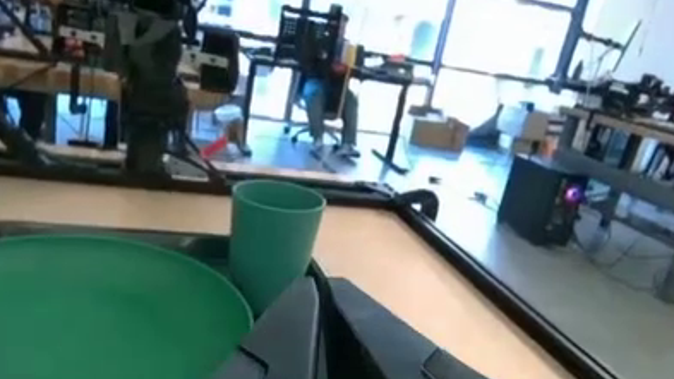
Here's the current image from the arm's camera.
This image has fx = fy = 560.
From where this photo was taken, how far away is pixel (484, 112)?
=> The camera is 5753 mm from pixel (484, 112).
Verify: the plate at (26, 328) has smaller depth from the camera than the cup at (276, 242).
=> yes
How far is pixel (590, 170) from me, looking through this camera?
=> About 3736 mm.
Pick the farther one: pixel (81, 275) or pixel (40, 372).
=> pixel (81, 275)
